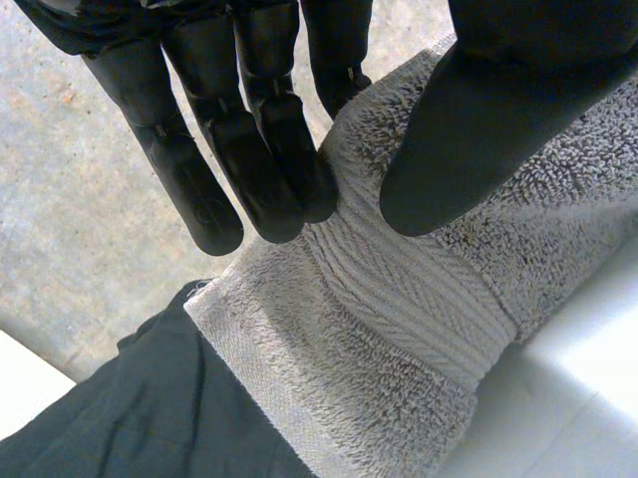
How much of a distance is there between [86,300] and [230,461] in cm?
50.3

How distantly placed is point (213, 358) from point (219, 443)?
51 mm

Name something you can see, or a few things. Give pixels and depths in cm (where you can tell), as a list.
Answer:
- towel (399, 330)
- dark cloth (131, 408): 23.5 cm

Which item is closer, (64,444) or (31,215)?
(64,444)

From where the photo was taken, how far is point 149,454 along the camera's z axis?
22.3cm

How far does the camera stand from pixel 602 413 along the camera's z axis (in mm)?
152

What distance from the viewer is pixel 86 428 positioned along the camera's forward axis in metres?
0.23

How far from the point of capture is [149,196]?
612mm

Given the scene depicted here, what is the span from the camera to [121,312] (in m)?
0.63

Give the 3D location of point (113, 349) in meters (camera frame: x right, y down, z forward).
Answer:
(-0.337, 0.174, 0.632)

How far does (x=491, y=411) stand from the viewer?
18.1cm

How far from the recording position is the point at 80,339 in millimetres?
618

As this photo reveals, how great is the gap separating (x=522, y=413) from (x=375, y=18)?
0.67m

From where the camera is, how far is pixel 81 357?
0.62 m

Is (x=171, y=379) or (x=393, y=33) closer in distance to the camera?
(x=171, y=379)

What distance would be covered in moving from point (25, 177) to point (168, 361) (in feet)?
1.61

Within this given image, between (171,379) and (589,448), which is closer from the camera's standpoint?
(589,448)

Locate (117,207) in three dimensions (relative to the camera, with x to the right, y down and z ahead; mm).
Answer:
(-314, -54, 603)
